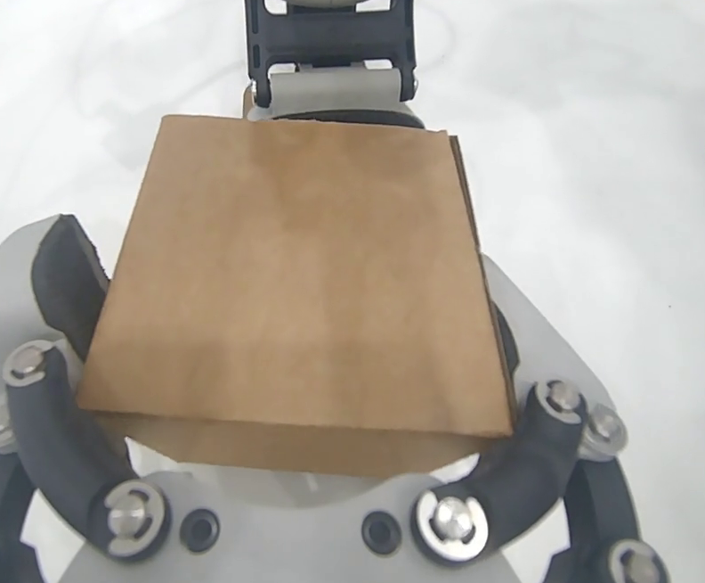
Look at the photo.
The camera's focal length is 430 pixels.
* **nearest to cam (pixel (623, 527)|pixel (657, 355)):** Pixel (623, 527)
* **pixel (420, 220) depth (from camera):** 102 mm
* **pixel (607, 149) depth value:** 232 mm
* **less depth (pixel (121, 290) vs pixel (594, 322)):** Pixel (121, 290)
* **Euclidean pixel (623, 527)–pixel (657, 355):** 134 mm
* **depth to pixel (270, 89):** 114 mm
